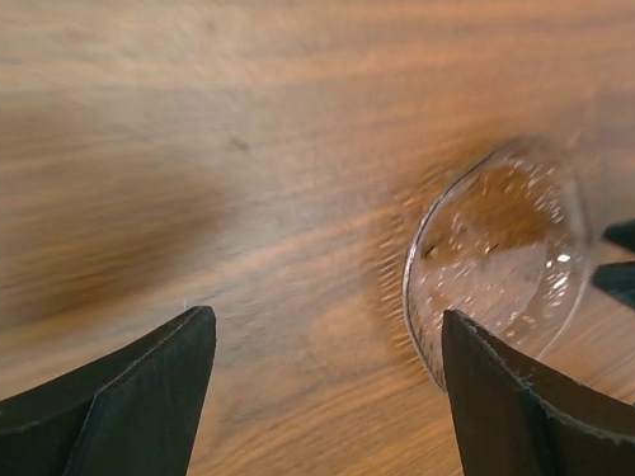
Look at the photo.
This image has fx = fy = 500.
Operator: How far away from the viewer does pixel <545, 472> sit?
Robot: 7.0 cm.
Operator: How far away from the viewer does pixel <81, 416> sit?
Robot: 7.8 cm.
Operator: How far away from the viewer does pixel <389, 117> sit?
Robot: 23.0 cm.
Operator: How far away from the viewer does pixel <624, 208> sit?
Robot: 35.0 cm.
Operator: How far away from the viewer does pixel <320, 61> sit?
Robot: 20.8 cm.
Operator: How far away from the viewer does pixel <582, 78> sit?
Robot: 29.4 cm.
